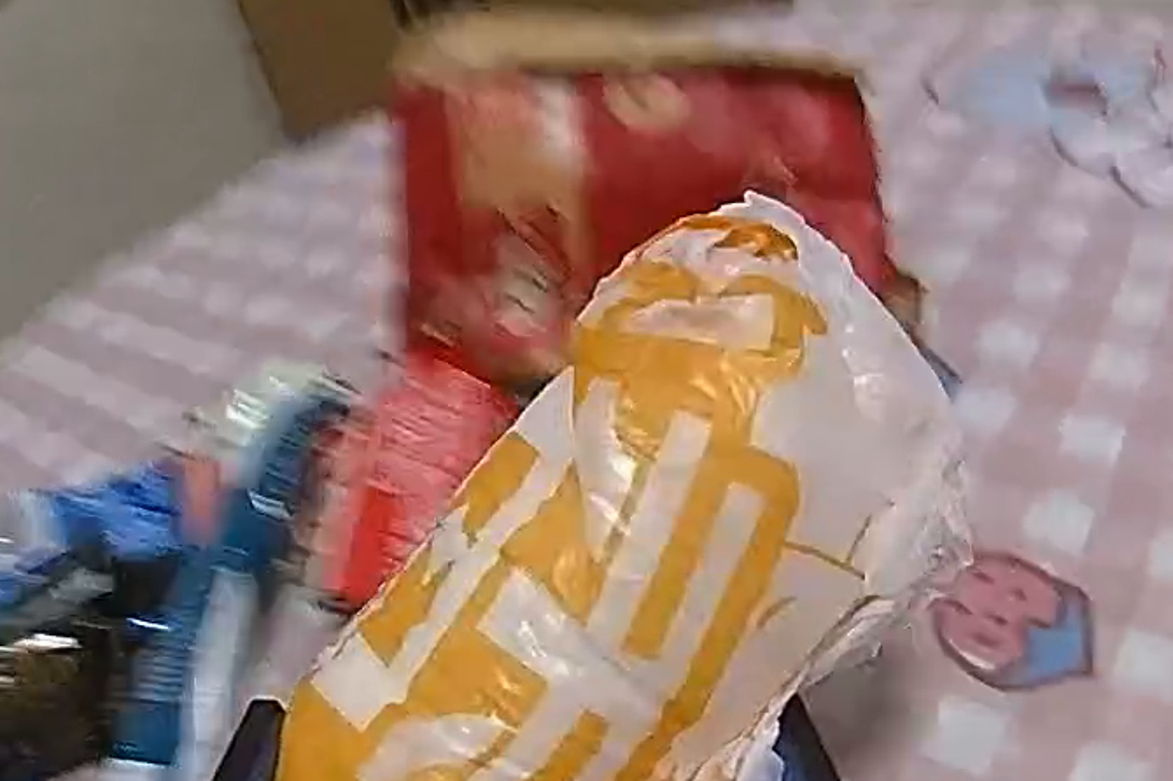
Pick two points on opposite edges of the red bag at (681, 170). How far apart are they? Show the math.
Physical size ≈ 10.7 cm
Edge pixels: (405, 216), (873, 139)
Size in the image = √((873 - 405)² + (216 - 139)²) = 474 px
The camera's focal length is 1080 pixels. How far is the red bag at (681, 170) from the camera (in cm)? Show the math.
Depth = focal length · physical size / size in the image = 1080 · 10.7 / 474 = 24.4 cm
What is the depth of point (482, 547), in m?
0.108
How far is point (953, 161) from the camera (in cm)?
27.6
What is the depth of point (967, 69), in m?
0.316
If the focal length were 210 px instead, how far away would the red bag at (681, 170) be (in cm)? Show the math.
Depth = focal length · physical size / size in the image = 210 · 10.7 / 474 = 4.7 cm
